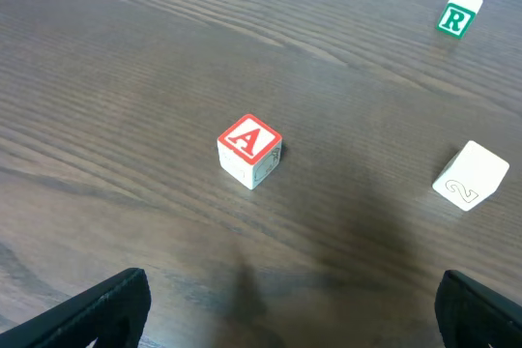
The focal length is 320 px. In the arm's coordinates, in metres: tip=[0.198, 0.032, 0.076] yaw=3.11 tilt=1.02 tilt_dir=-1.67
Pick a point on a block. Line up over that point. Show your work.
Block: pixel (469, 179)
Where the gripper would land: (269, 322)
Offset right in the image ≈ 0.123 m
Offset up in the image ≈ 0.083 m
Image right, in the arm's axes = (cos(yaw), sin(yaw)) = (cos(3.11), sin(3.11)) = (-1.000, 0.032)
Image up, in the arm's axes = (-sin(yaw), cos(yaw)) = (-0.032, -1.000)
Move = offset right × image right + offset up × image up = 0.123 × (-1.000, 0.032) + 0.083 × (-0.032, -1.000) = (-0.126, -0.079) m
Target = tip + move = (0.198, 0.032) + (-0.126, -0.079) = (0.072, -0.047) m
Length of the move = √((-0.126)² + (-0.079)²) = 0.149 m
Already lined up (within 0.02 m)? 0.149 ≥ 0.02, so no
